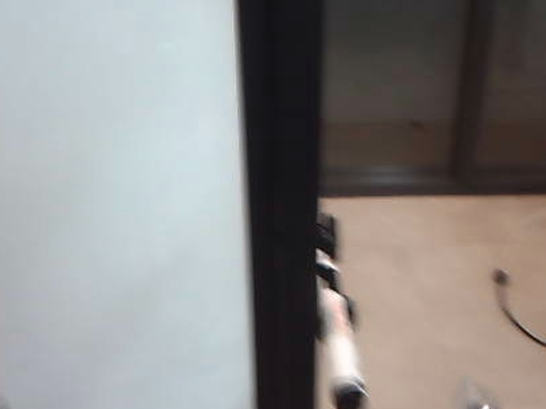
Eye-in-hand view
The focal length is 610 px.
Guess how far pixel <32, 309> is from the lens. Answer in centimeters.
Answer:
33.5
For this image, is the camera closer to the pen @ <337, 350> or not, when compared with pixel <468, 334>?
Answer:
yep
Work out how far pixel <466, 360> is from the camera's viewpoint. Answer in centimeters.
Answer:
149.2
